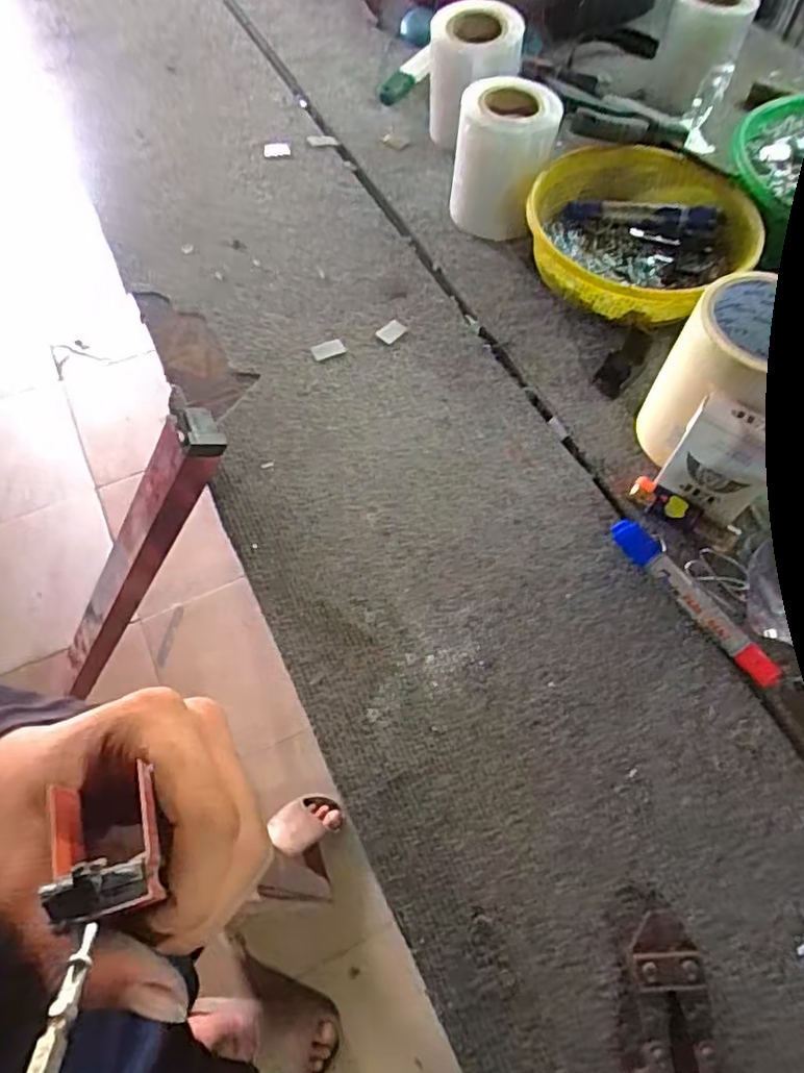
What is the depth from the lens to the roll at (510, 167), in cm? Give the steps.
Edge pixels: (520, 77), (480, 239)
Physical span parallel to the image plane ≈ 15.4 cm
Span in pixels = √((520 - 480)² + (239 - 77)²) = 167 px
Focal length ≈ 650 px
Depth = focal length × physical span / span in pixels = 650 × 15.4 / 167 = 59.9 cm
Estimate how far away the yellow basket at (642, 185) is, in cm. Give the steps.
Edge pixels: (529, 235), (765, 235)
Physical span parallel to the image plane ≈ 20.9 cm
Span in pixels = 765 - 529 = 236 px
Depth = focal length × physical span / span in pixels = 650 × 20.9 / 236 = 57.6 cm
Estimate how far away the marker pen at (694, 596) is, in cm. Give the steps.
Edge pixels: (616, 523), (778, 684)
Physical span parallel to the image plane ≈ 15.0 cm
Span in pixels = √((778 - 616)² + (684 - 523)²) = 228 px
Depth = focal length × physical span / span in pixels = 650 × 15.0 / 228 = 42.8 cm
